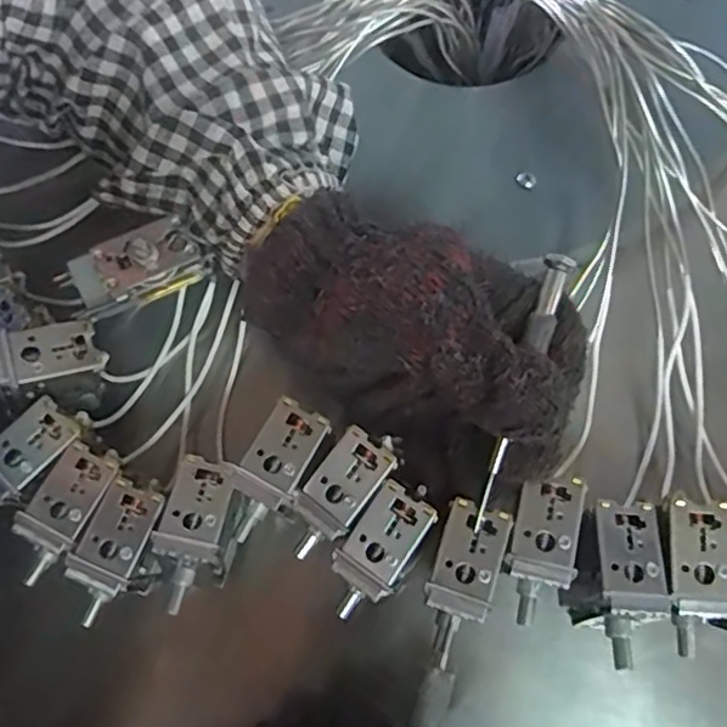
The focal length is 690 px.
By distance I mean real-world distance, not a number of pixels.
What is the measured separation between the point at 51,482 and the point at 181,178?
125 mm

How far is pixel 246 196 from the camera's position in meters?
0.251

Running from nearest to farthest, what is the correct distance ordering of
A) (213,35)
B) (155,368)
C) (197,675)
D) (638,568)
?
(638,568) < (213,35) < (197,675) < (155,368)

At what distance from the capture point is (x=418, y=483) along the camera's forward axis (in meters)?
0.261

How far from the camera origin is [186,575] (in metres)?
0.251

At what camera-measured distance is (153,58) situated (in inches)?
9.90

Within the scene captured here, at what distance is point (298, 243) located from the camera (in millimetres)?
244

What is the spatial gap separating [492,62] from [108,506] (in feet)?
0.953

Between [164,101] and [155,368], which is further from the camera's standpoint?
[155,368]

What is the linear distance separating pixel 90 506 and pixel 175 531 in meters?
0.037

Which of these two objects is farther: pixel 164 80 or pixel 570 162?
pixel 570 162

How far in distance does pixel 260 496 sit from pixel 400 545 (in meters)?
0.052

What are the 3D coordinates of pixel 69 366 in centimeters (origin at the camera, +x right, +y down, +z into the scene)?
(-11.5, 0.1, 27.0)

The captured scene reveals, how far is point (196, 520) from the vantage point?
24.9 centimetres

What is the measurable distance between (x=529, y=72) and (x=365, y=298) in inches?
7.84

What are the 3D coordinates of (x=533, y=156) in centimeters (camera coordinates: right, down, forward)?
(8.4, -10.3, 34.2)

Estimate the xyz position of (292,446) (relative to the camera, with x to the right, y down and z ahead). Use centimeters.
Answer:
(-2.6, 3.1, 25.3)

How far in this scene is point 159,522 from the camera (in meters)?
0.247

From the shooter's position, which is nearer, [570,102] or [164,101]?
[164,101]

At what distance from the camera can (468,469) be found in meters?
0.250

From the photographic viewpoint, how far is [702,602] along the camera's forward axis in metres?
0.231

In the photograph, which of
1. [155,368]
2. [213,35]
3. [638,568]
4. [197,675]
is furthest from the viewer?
[155,368]

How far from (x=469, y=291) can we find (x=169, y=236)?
12.4 cm
